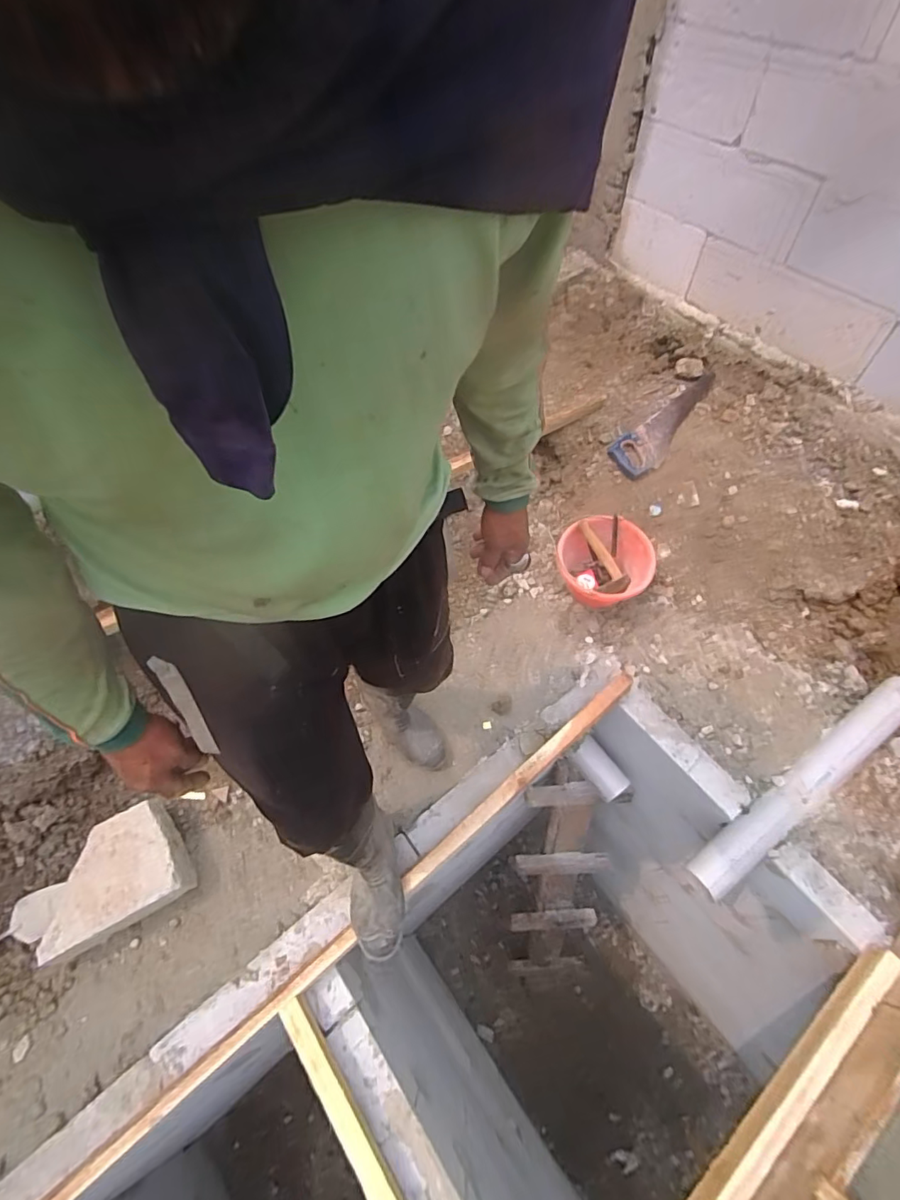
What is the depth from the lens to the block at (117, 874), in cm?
105.5
